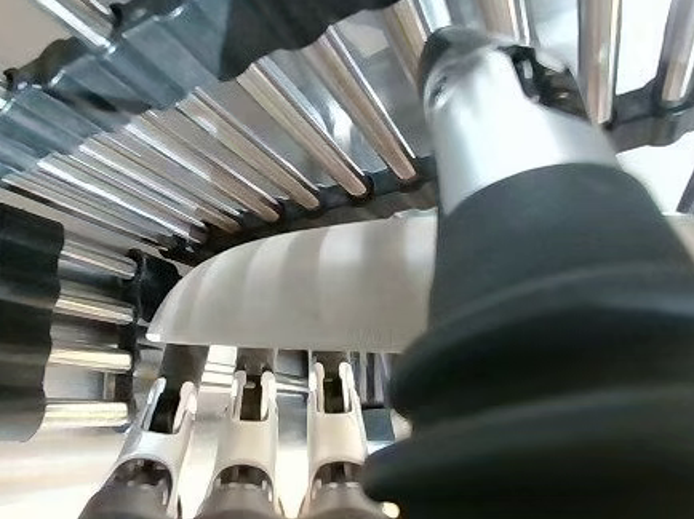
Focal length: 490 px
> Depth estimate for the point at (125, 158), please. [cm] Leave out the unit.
12.5
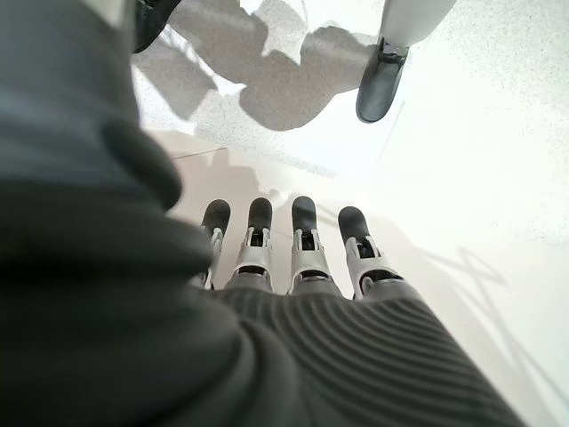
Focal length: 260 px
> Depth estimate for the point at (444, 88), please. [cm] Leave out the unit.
46.6
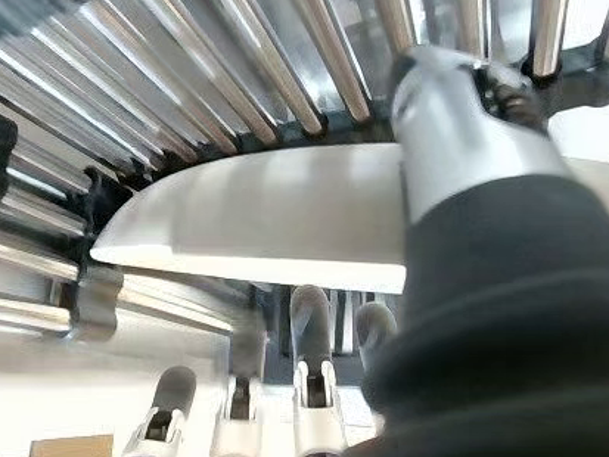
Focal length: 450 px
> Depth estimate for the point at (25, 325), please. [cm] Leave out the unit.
13.0
